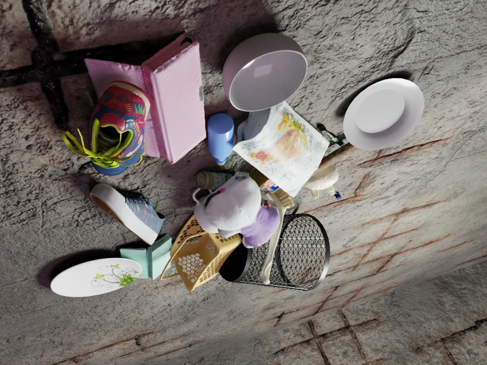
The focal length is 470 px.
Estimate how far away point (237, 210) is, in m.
0.982
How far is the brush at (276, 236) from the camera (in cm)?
111.8
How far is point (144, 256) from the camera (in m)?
1.228
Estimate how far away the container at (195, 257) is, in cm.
117.9
